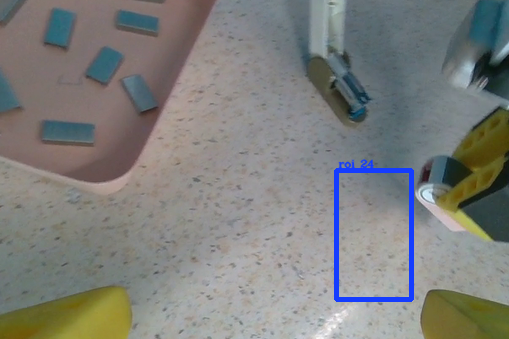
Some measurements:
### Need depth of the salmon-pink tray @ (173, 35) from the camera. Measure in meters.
0.239

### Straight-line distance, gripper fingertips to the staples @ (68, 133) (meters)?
0.168

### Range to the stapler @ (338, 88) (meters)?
0.271

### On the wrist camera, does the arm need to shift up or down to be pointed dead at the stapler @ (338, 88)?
up

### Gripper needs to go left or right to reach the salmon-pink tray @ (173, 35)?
left

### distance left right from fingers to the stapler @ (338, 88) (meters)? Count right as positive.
0.051

